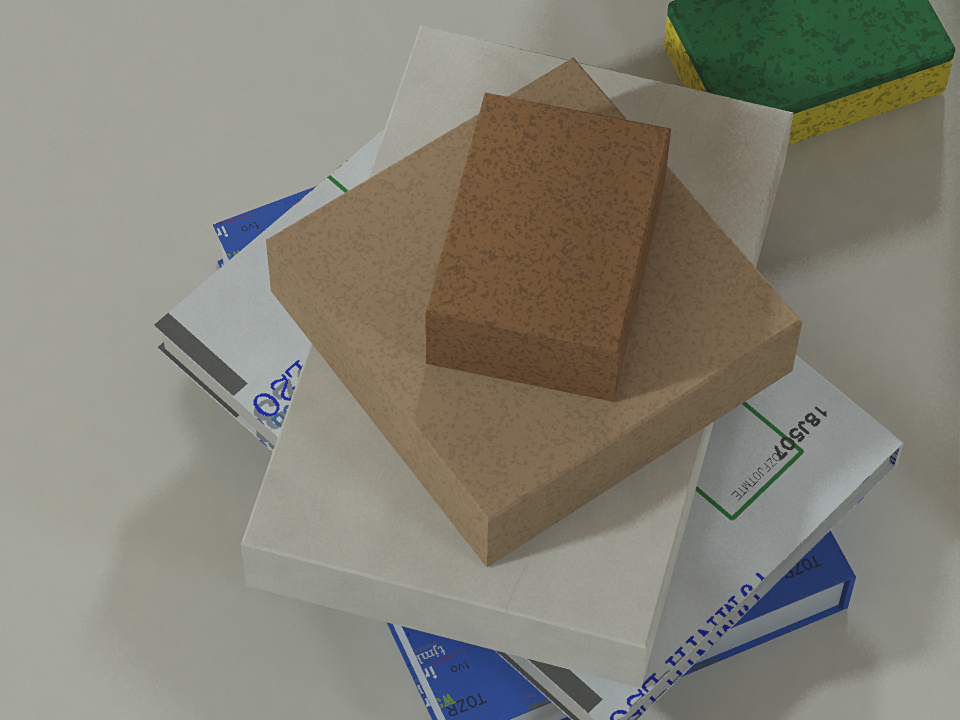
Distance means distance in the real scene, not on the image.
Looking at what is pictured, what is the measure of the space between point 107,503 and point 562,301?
19.9 centimetres

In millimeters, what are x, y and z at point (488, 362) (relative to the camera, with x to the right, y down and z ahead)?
(2, 1, 938)

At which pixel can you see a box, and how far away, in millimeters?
(547,247), 931 millimeters

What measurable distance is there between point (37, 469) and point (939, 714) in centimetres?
30.2

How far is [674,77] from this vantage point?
1123 mm

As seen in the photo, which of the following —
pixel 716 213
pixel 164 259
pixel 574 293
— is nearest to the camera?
pixel 574 293

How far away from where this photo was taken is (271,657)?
3.335ft

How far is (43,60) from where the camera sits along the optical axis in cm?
112.5

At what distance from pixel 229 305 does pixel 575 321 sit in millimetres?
156

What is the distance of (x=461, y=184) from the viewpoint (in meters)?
0.941

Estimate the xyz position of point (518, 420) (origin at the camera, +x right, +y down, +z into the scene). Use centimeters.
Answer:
(1.1, 1.8, 94.0)

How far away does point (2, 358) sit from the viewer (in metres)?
1.067

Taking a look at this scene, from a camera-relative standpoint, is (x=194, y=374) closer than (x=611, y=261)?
No

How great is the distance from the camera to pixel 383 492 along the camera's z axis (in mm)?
965

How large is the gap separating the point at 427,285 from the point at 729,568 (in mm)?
130

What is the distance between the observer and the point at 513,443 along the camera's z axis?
0.936 meters

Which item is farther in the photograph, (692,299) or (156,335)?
(156,335)

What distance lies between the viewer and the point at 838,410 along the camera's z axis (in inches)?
39.94
